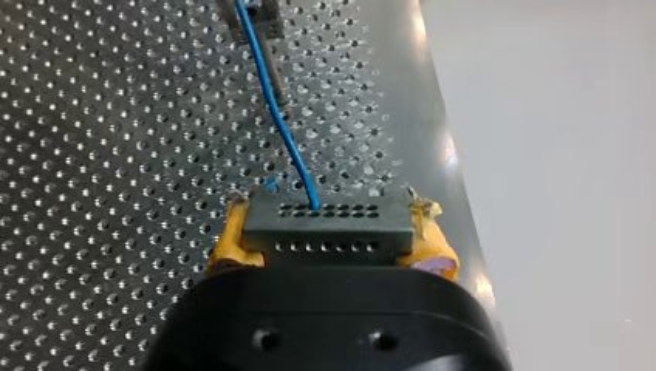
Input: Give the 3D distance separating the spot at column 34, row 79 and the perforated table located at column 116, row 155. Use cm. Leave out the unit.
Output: 10.7
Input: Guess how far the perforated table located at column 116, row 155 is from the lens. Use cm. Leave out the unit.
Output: 40.8
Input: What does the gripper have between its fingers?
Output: It is holding a grey block with rows of small holes.
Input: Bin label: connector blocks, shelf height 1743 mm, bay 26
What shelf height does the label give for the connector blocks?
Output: The label gives a shelf height of 1743 mm.
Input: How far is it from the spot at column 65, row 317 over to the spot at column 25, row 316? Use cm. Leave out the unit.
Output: 3.5
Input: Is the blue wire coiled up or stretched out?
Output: Stretched out
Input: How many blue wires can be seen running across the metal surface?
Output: There is one blue wire.
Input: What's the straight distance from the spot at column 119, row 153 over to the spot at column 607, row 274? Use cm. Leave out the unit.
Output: 42.8
